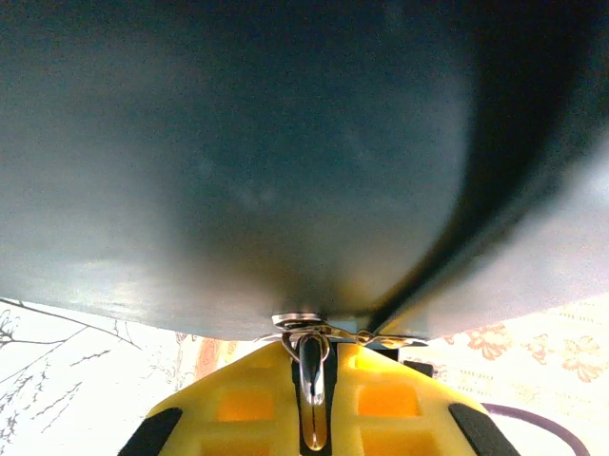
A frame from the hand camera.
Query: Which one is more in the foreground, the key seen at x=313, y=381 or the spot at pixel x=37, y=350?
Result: the key seen at x=313, y=381
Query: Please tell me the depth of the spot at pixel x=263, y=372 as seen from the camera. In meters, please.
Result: 0.076 m
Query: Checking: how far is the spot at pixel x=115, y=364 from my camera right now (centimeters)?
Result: 13.2 cm
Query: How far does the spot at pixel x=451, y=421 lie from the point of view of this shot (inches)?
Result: 2.3 in
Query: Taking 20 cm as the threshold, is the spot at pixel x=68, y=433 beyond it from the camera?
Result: no
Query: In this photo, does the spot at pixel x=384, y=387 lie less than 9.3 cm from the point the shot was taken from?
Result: yes
